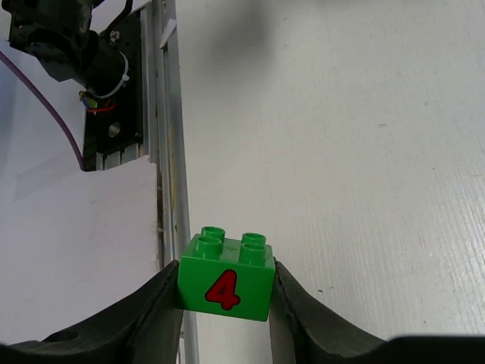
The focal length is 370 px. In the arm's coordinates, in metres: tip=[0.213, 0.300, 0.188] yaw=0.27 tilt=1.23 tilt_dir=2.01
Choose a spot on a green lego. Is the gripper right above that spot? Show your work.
Green lego: at (226, 275)
Spot straight below the gripper: (227, 269)
Gap right in the image ≈ 0.012 m
Gap up in the image ≈ -0.008 m
Image right, in the arm's axes = (cos(yaw), sin(yaw)) = (cos(0.27), sin(0.27)) = (0.964, 0.267)
Image up, in the arm's axes = (-sin(yaw), cos(yaw)) = (-0.267, 0.964)
Move = gap right × image right + gap up × image up = 0.012 × (0.964, 0.267) + (-0.008) × (-0.267, 0.964) = (0.014, -0.005) m
New position = tip + move = (0.213, 0.300) + (0.014, -0.005) = (0.227, 0.295) m
Length of the move = √(0.014² + (-0.005)²) = 0.015 m
Lined up (within 0.02 m)? 0.015 < 0.02, so yes
